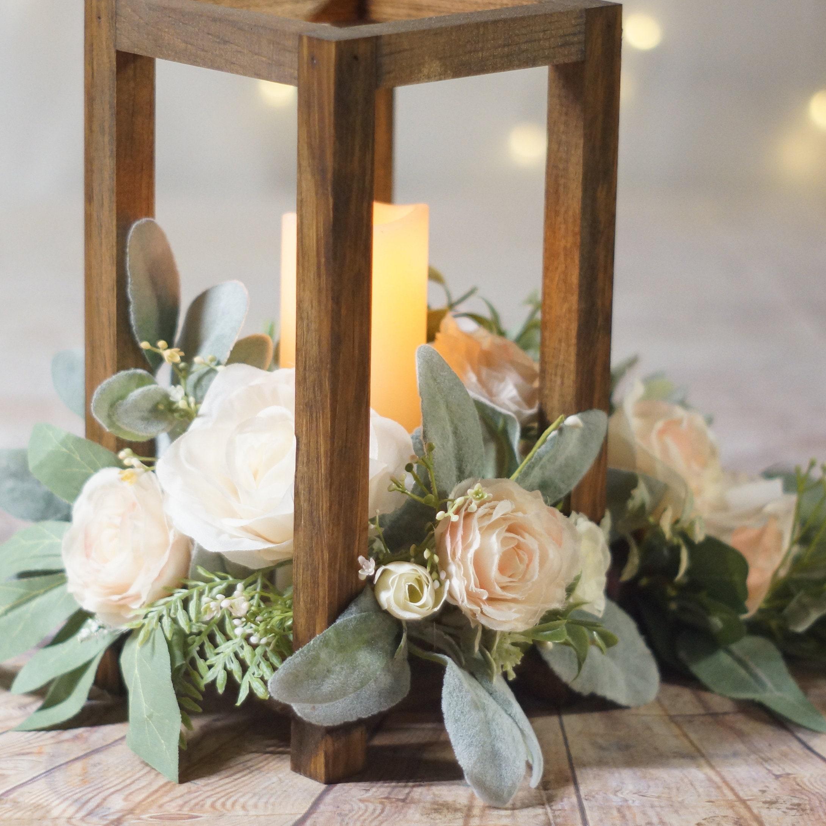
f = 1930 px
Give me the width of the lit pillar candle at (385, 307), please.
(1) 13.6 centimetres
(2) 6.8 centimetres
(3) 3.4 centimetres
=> 2
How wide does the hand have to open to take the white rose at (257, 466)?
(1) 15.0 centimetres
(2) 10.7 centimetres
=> 2
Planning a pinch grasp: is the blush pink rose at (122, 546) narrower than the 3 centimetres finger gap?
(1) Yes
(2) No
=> 2
